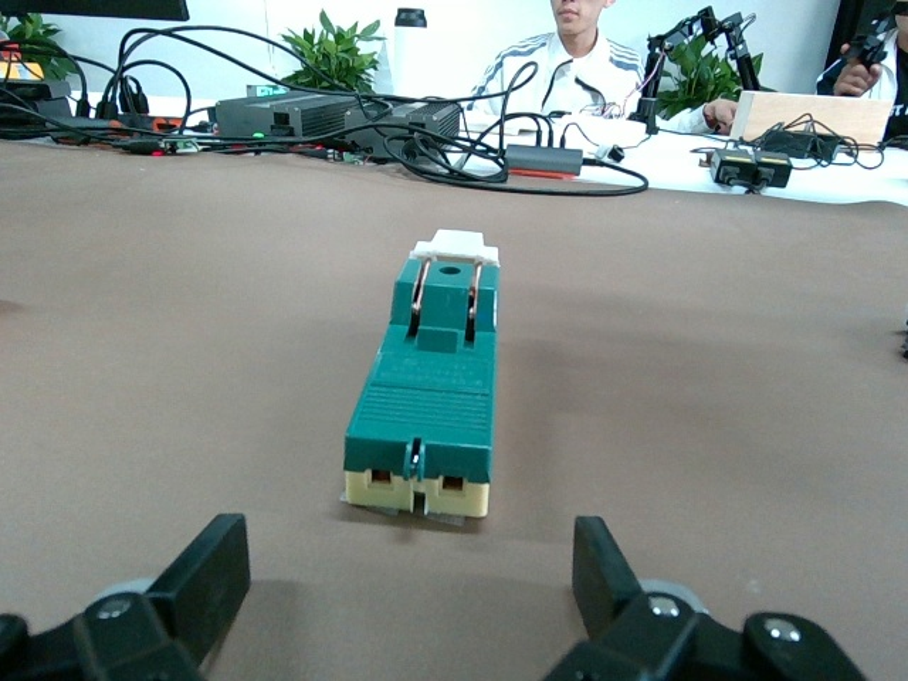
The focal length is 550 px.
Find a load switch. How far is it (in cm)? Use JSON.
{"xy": [424, 390], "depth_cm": 18.0}
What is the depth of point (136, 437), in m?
0.20
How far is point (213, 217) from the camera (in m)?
0.44
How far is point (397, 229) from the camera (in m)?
0.43
